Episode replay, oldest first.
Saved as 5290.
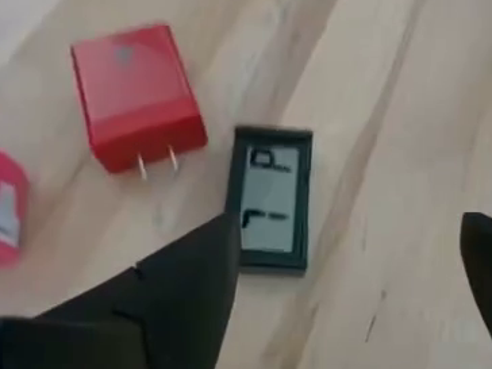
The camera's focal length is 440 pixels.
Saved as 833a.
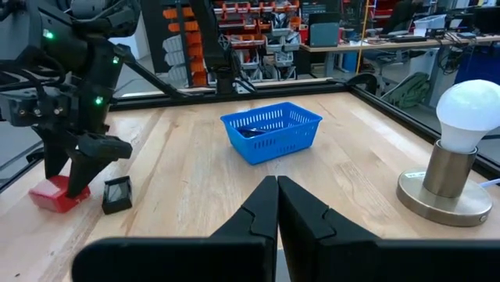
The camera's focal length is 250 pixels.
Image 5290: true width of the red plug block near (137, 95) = 4.3 cm.
